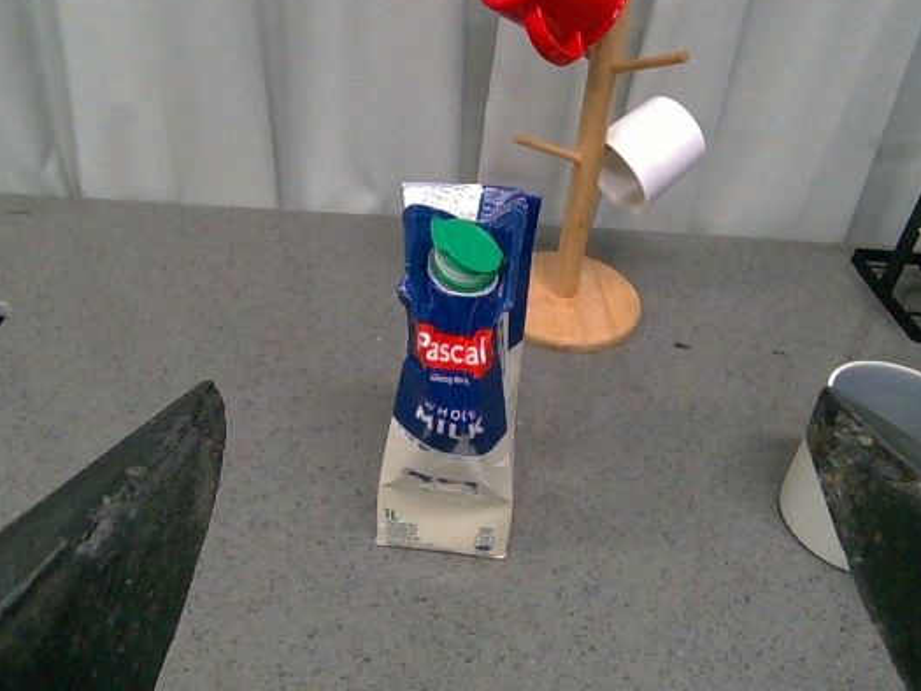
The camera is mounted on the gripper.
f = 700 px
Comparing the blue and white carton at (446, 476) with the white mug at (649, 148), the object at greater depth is the white mug.
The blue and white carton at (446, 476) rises 20.3 centimeters from the table.
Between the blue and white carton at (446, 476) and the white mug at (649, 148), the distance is 29.8 centimeters.
